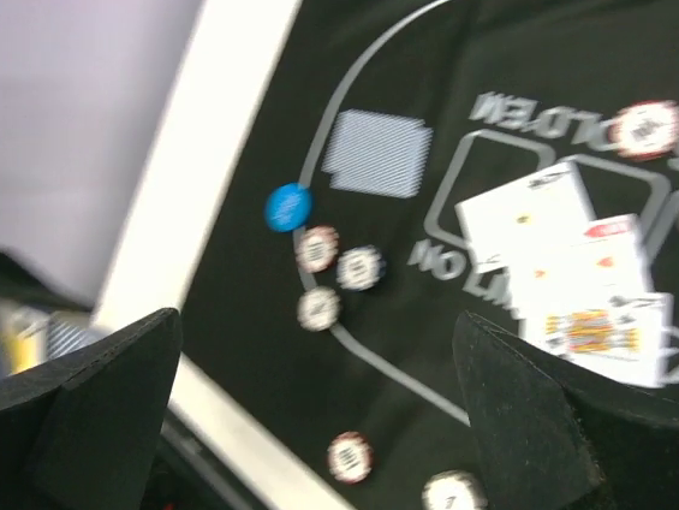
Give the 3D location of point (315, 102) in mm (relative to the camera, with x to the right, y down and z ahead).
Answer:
(-26, -161, 503)

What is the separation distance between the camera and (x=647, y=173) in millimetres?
330

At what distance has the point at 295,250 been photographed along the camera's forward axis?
492mm

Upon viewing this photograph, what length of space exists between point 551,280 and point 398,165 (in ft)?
0.548

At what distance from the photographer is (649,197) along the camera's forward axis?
32.7cm

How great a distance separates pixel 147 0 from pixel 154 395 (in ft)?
2.183

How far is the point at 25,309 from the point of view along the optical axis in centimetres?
24.8

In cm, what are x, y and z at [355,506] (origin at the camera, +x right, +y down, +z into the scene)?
(1.4, 22.5, 41.8)

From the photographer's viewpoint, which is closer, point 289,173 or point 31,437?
point 31,437

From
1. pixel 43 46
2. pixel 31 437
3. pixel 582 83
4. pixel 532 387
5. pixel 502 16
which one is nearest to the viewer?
pixel 31 437

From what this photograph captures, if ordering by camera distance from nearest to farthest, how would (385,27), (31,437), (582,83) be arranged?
(31,437), (582,83), (385,27)

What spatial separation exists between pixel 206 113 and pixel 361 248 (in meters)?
0.306

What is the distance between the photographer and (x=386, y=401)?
41.5 centimetres

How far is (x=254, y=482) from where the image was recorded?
48.5cm

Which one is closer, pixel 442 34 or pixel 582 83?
pixel 582 83

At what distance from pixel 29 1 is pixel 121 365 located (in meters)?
0.616

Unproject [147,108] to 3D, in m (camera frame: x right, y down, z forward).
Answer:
(-0.279, -0.212, 0.679)

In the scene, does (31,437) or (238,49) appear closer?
(31,437)

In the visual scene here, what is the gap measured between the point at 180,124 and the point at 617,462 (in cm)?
64.5

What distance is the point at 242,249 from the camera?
0.535 m

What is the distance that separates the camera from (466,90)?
0.411 meters

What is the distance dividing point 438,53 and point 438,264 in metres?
0.192

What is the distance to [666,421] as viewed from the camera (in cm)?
6.8
